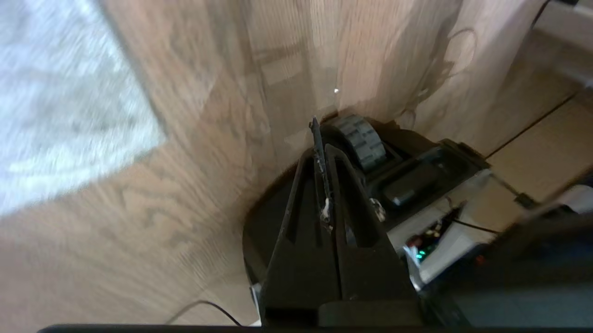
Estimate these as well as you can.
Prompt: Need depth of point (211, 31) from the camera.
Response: 0.343 meters or so.

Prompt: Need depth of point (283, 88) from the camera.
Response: 0.463 meters or so.

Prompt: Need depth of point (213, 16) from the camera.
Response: 0.333 meters or so.

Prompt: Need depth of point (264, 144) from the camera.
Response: 0.524 meters or so.

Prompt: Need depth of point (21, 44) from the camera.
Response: 0.248 meters or so.

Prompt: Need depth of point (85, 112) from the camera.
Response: 0.308 meters or so.

